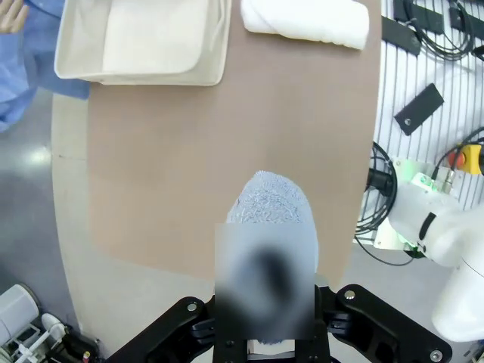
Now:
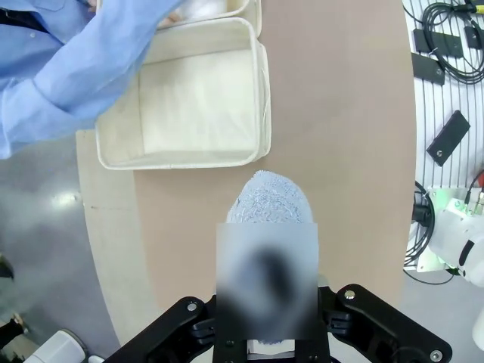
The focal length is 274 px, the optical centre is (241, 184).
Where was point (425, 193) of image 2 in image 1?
[388, 160]
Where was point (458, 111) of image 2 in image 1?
[433, 84]
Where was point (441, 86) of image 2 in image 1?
[416, 56]
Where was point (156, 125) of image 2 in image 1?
[116, 50]
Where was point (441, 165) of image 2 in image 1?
[408, 135]
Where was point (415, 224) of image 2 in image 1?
[375, 192]
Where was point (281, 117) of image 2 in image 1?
[237, 49]
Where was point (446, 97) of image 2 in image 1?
[420, 69]
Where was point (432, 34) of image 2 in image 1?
[413, 6]
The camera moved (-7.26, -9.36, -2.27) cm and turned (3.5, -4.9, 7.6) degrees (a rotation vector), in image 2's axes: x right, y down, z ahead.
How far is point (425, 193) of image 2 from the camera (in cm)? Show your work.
Match in image 1: (388, 160)
Lens distortion: too large to triangulate
Estimated depth ≈ 58.2 cm
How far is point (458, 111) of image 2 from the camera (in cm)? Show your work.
Match in image 1: (433, 84)
Lens distortion: too large to triangulate
Estimated depth ≈ 52.7 cm
